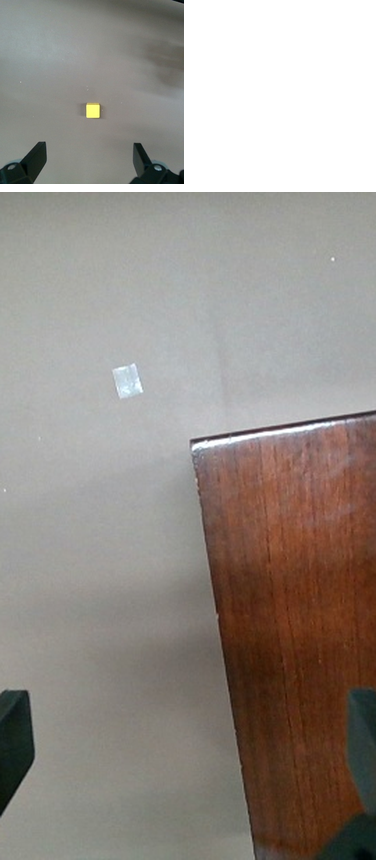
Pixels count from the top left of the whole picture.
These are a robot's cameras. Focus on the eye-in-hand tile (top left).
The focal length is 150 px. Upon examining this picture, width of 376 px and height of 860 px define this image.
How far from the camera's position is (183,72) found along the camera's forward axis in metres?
0.585

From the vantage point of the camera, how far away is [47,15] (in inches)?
23.10

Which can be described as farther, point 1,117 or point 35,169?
point 1,117

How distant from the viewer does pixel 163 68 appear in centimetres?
58.7

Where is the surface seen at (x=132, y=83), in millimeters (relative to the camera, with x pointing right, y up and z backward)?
(165, 37, -595)

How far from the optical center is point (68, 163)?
62.9 centimetres

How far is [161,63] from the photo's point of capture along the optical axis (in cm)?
58.6

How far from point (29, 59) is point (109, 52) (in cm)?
31.9

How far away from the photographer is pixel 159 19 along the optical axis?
57.3cm

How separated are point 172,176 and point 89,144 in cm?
54.9

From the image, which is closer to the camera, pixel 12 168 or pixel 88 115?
pixel 12 168

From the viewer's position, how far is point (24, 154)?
0.631 m

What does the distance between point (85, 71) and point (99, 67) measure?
6.1 centimetres

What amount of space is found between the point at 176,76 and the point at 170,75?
0.025 m

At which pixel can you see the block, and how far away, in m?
(93, 110), 0.555 m

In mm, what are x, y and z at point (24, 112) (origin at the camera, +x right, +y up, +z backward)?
(-274, -82, -618)

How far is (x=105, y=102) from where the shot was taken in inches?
23.81

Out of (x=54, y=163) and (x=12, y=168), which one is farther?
(x=54, y=163)
